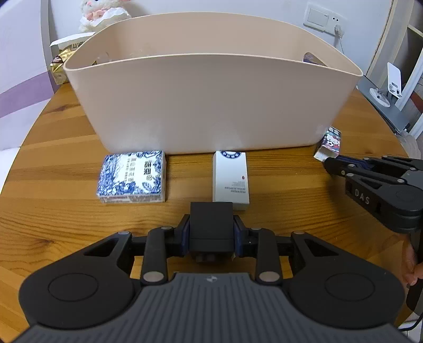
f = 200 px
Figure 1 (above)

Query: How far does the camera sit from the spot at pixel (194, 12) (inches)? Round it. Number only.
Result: 9
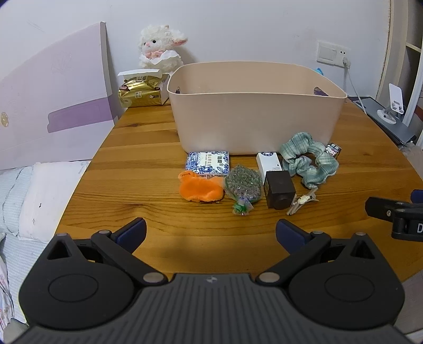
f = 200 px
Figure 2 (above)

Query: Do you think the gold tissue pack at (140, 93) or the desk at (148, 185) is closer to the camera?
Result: desk
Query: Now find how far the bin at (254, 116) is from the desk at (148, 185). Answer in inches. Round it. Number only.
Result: 7
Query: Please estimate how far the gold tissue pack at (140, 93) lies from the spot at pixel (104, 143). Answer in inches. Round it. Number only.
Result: 7
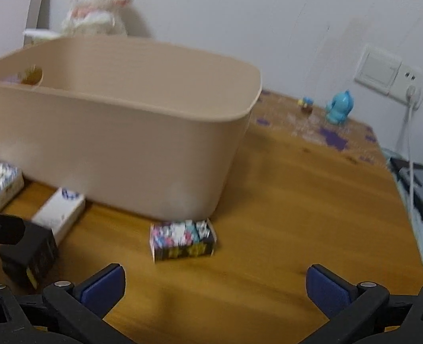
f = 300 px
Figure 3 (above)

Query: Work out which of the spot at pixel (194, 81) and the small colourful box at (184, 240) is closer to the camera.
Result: small colourful box at (184, 240)
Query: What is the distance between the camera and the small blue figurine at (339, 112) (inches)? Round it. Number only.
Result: 21
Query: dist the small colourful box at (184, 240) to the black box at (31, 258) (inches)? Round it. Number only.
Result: 5
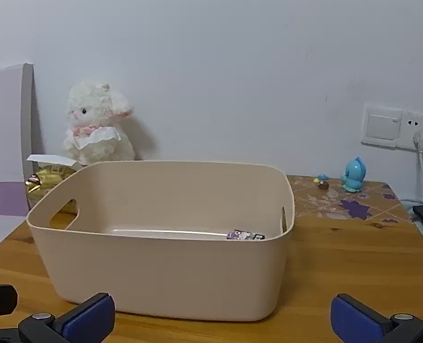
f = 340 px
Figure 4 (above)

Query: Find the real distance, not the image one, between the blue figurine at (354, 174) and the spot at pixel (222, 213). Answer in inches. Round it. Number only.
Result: 13
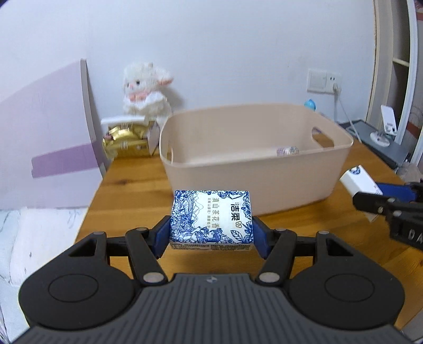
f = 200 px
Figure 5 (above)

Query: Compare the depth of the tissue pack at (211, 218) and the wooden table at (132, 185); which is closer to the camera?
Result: tissue pack
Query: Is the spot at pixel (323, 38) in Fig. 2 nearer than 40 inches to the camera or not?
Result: Yep
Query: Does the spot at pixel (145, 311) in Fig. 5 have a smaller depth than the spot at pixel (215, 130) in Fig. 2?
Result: Yep
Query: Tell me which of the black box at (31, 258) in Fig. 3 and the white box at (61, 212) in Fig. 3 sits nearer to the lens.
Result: black box
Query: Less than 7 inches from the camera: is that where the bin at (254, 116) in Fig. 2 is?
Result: Nope
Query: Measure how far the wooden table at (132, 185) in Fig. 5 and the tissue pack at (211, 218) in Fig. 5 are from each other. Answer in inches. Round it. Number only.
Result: 12
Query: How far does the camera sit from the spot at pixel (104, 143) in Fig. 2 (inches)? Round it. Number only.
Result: 15
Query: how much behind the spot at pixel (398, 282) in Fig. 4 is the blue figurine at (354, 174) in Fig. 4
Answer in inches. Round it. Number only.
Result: 10
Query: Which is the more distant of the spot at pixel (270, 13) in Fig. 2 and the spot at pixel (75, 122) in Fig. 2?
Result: spot at pixel (75, 122) in Fig. 2
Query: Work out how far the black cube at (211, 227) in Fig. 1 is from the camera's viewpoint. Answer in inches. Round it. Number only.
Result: 5
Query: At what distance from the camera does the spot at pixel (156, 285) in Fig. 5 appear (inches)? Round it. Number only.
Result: 2
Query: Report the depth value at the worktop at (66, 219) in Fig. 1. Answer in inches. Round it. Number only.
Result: 6
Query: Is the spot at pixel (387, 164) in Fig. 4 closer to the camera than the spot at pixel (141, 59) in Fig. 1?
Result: Nope
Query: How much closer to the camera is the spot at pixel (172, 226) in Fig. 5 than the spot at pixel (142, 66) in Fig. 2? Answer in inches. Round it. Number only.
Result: 15
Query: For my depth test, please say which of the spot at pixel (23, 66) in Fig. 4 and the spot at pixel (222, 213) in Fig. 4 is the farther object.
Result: spot at pixel (23, 66) in Fig. 4
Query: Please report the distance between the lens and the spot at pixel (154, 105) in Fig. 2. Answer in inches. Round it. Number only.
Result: 20
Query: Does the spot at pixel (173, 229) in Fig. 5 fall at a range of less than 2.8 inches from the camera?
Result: Nope
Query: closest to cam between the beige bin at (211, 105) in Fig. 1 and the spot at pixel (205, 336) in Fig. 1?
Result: spot at pixel (205, 336) in Fig. 1
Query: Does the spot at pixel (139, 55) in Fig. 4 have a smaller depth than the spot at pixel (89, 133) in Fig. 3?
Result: Nope
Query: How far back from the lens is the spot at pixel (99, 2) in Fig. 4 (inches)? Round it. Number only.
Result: 26
